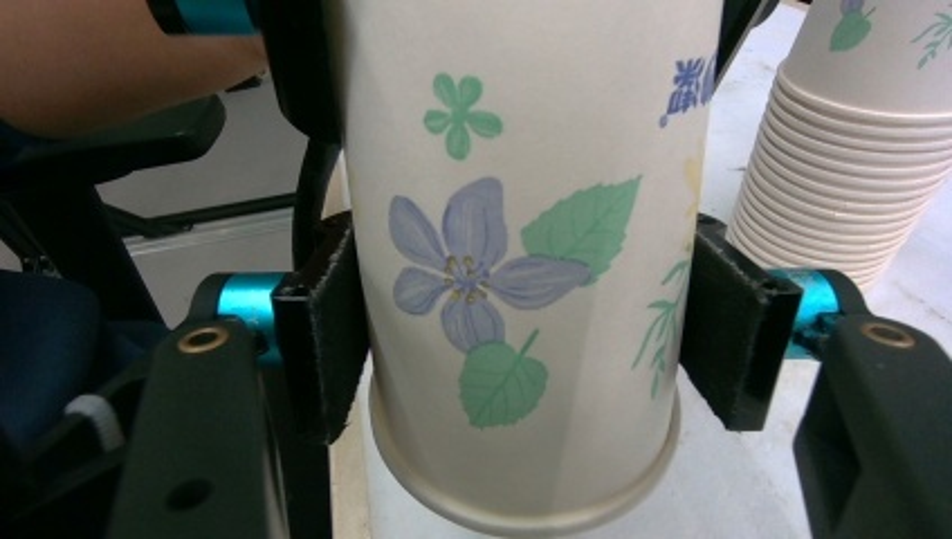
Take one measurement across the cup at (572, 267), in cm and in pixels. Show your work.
Physical span ~ 5.6 cm
Endpoints: (360, 267), (690, 267)
Span in pixels = 690 - 360 = 330 px
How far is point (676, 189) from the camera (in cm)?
7.2
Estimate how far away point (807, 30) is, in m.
0.19
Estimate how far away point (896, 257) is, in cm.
24.8
